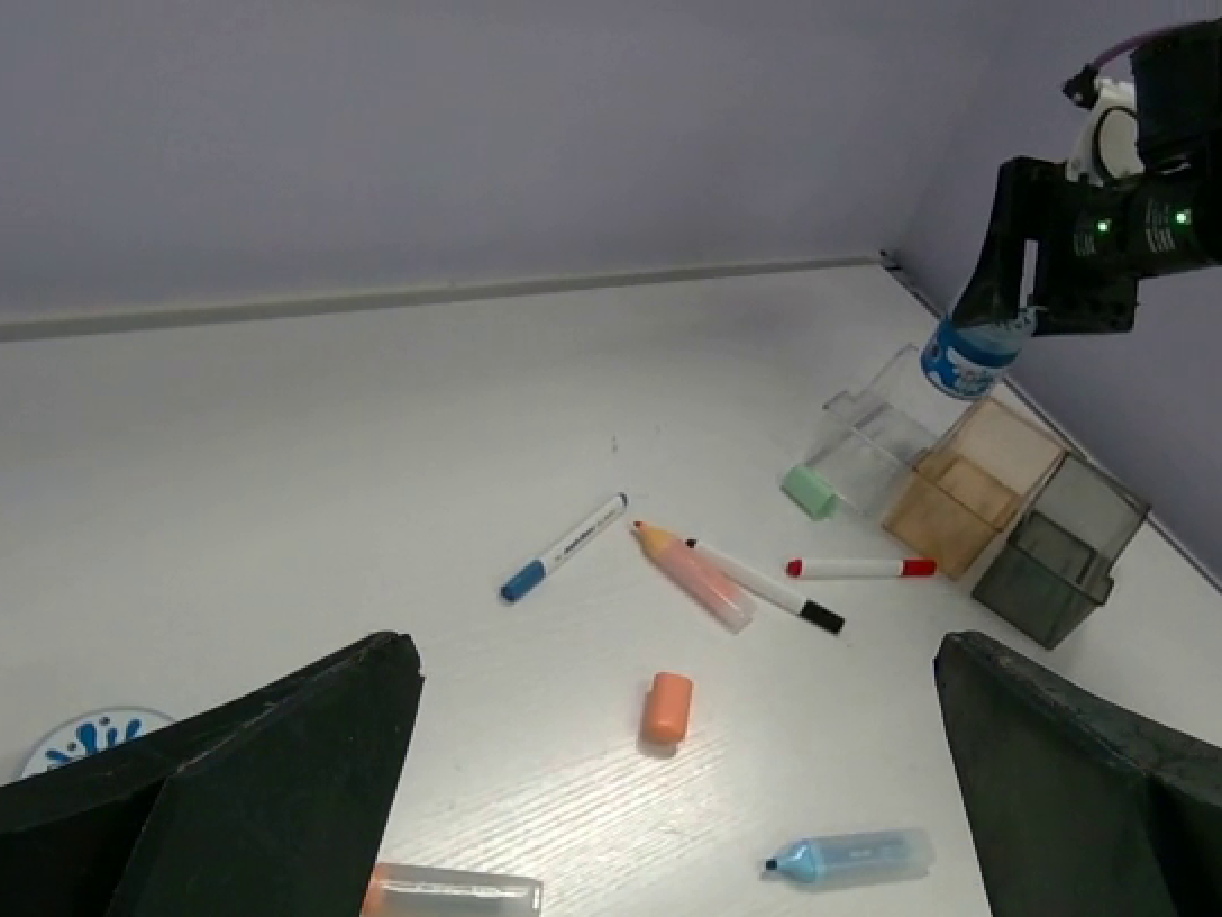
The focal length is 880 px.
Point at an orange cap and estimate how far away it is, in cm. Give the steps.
Position in the image: (666, 713)
Endpoints: (662, 745), (673, 676)
Span in the image = sqrt((673 - 662)^2 + (745 - 676)^2) = 70 px
Real span ≈ 4.0 cm
Distance from the camera = focal length * real span / span in the image = 880 * 4.0 / 70 = 50.3 cm
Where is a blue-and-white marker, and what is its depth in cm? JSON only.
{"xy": [609, 511], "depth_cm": 60.5}
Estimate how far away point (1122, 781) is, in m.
0.085
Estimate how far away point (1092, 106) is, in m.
0.538
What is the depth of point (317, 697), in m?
0.115
